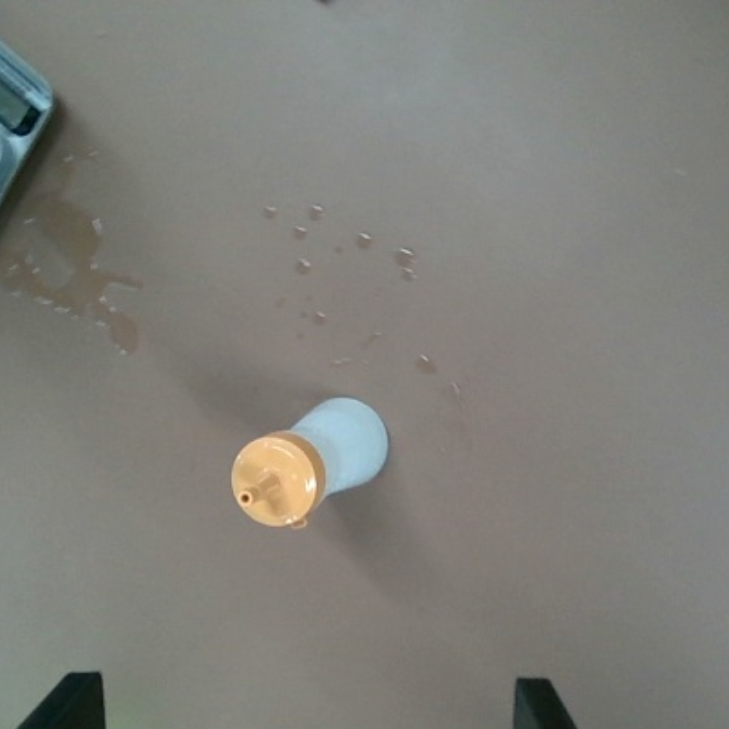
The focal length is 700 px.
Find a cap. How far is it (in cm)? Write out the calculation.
Position in the image: (277, 471)
Edges: (232, 480), (324, 480)
Span in the image = 324 - 232 = 92 px
Actual span ≈ 5.4 cm
Distance = focal length · actual span / span in the image = 700 · 5.4 / 92 = 41.1 cm
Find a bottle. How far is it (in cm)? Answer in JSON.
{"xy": [333, 451], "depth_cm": 44.5}
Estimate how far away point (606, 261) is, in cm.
49.2
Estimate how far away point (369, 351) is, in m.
0.543
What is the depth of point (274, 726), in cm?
61.5
